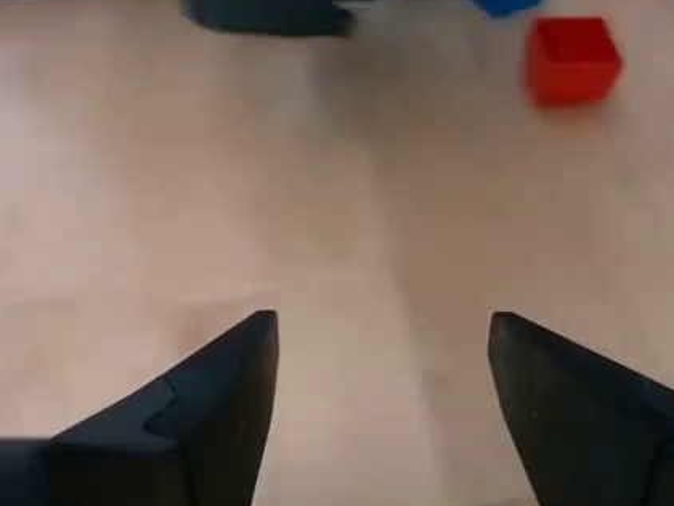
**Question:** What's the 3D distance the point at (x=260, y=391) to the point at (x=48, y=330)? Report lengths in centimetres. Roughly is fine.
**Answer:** 11 cm

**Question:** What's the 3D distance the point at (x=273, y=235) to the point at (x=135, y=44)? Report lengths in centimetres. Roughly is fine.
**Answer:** 13 cm

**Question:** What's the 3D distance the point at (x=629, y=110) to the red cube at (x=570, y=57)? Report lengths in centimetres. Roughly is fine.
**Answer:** 3 cm

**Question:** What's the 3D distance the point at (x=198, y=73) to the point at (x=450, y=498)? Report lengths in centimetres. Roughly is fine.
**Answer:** 19 cm

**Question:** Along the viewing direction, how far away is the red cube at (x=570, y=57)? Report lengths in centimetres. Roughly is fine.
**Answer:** 21 cm

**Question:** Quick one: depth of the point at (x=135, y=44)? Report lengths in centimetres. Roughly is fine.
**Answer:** 24 cm

